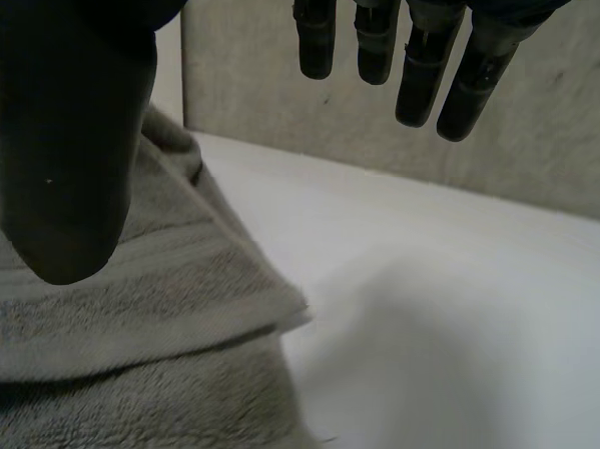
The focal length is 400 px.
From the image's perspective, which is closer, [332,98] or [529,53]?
[529,53]

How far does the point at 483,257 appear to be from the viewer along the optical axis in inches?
13.42

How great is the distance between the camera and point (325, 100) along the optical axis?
0.632 metres

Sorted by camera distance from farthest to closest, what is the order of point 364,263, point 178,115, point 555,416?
point 178,115
point 364,263
point 555,416

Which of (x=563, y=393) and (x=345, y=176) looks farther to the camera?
(x=345, y=176)

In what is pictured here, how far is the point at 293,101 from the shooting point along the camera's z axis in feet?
2.200

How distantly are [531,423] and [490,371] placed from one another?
0.103ft

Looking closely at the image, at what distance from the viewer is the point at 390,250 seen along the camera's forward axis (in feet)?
1.077

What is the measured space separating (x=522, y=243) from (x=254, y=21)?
560 mm

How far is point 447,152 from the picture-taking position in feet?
1.759

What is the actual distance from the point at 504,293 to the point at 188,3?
78.1cm

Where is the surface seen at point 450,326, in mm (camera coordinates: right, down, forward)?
(91, 62, 241)

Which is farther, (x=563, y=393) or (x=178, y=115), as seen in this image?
(x=178, y=115)

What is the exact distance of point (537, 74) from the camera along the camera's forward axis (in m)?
0.452

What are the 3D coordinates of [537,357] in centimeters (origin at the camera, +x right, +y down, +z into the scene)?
(13.7, 7.7, 22.8)

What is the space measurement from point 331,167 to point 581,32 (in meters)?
0.344

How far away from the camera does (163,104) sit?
81.3cm

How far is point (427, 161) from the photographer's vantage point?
1.827ft

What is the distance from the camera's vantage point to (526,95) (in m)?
0.464

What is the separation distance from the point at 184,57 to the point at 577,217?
74.8 cm

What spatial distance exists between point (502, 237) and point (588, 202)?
147mm

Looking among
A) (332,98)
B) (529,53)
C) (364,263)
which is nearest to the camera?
(364,263)

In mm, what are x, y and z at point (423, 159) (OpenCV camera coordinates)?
(174, -92, 559)
